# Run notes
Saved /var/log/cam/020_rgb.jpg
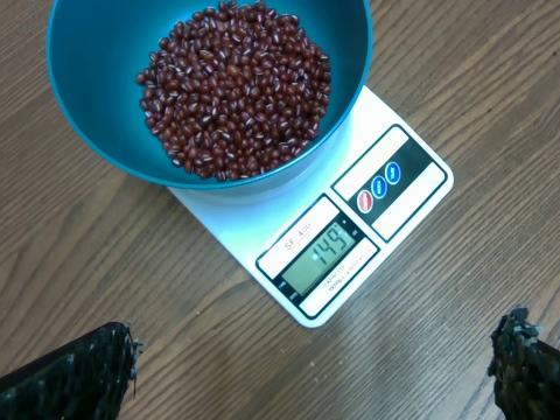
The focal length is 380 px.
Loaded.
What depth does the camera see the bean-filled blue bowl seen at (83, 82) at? 21.9 centimetres
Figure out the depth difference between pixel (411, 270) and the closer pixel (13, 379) 19.7 centimetres
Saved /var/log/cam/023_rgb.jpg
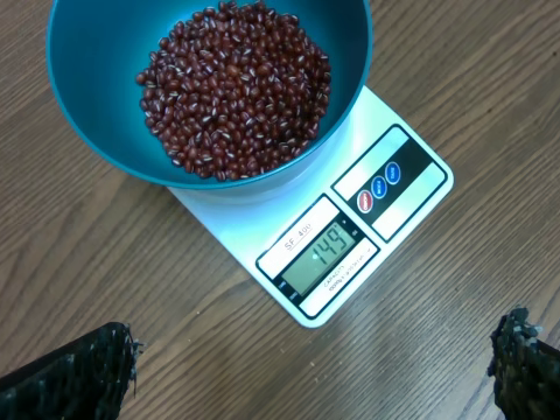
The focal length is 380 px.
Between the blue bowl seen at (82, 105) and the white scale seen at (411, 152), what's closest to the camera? the blue bowl
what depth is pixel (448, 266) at 26.4 centimetres
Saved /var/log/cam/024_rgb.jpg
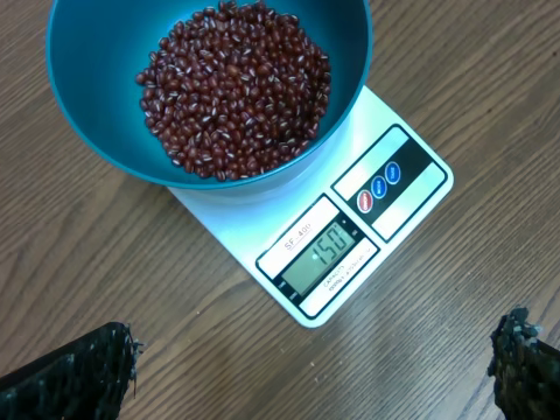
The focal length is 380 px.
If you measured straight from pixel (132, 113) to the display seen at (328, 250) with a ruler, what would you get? 15.4 centimetres
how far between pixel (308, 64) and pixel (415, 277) 16.4 centimetres
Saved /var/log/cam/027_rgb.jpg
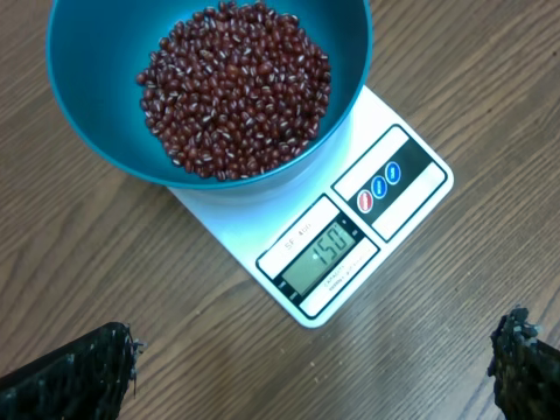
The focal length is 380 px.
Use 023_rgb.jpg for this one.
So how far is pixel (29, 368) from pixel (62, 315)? 23.9 centimetres
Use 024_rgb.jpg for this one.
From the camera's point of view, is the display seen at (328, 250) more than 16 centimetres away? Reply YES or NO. YES
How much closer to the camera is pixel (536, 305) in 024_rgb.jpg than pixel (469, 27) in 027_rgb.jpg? 4.4 centimetres
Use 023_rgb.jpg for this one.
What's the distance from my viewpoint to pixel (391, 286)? 26.5 centimetres
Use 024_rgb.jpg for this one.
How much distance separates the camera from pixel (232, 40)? 25.0 centimetres
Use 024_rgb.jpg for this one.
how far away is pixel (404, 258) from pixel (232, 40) 19.0 centimetres
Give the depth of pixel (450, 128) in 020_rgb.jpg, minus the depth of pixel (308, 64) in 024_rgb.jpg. 3.9 centimetres
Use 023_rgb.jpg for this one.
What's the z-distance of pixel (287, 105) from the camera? 23.8 centimetres
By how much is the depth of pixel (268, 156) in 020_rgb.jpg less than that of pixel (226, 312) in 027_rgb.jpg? 3.6 centimetres
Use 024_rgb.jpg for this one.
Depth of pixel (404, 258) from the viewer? 26.8 centimetres
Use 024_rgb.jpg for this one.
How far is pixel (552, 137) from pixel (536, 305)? 13.1 centimetres
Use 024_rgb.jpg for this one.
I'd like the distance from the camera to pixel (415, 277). 26.5 centimetres
